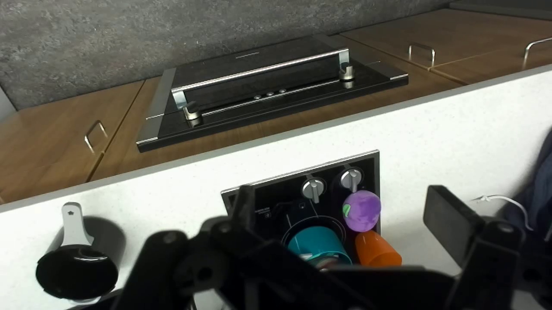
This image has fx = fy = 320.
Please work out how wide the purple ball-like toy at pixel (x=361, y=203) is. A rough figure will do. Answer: My estimate is 66 mm.
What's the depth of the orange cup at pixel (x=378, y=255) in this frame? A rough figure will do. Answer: It's about 598 mm away.
